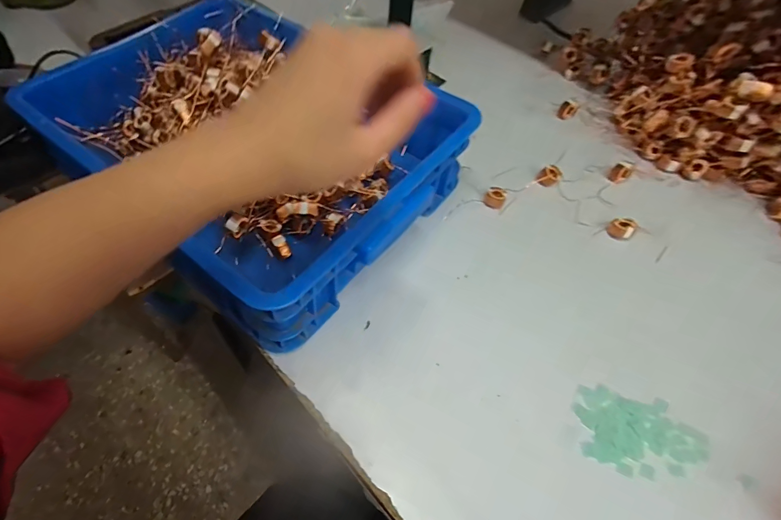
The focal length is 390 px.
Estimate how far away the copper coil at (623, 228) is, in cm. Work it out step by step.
Edge pixels: (605, 228), (637, 228)
True size ≈ 3.7 cm
Size in pixels = 637 - 605 = 32 px
Distance = focal length × true size / size in pixels = 390 × 3.7 / 32 = 45.1 cm
